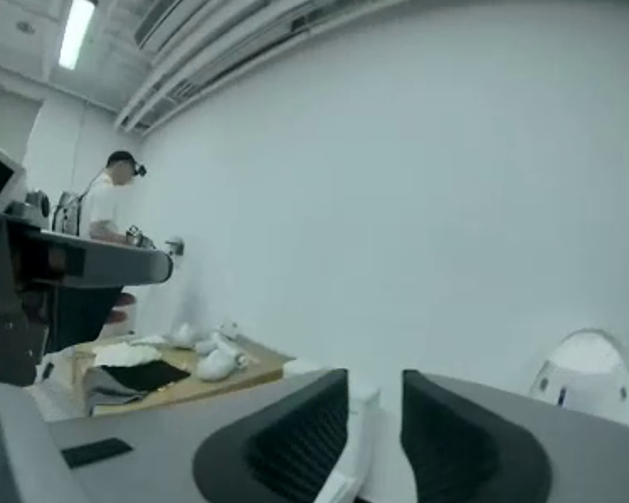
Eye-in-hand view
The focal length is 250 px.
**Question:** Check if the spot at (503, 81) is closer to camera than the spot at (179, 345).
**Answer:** yes

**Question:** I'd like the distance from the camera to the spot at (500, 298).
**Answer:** It's 67.3 cm away.

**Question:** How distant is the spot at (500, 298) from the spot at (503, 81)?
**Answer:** It's about 86.8 cm.

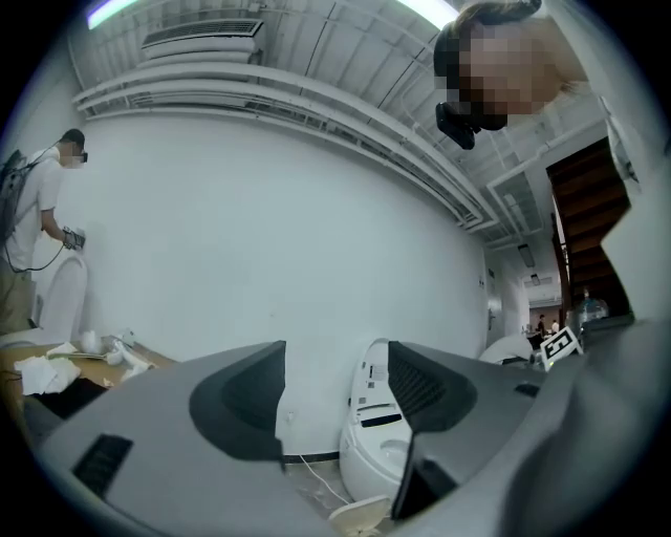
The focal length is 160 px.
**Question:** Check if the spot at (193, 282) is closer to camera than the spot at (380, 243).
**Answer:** yes

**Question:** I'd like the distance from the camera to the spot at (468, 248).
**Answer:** It's 189.4 cm away.

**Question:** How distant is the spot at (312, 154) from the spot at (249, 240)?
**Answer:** It's about 94.1 cm.

